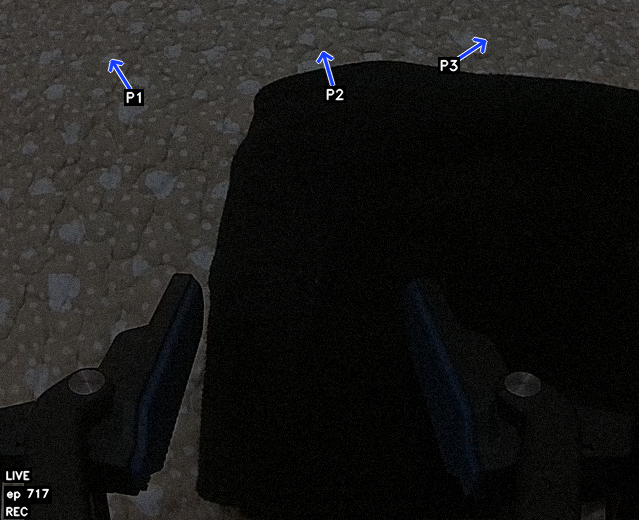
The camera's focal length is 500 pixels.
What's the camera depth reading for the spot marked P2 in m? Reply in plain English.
The spot marked P2 sits about 0.246 m away.
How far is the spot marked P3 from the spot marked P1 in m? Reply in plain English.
The distance is about 0.215 m.
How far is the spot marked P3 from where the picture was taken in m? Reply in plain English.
I'd estimate 0.253 m.
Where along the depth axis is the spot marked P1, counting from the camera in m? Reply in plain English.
That's 0.251 m.
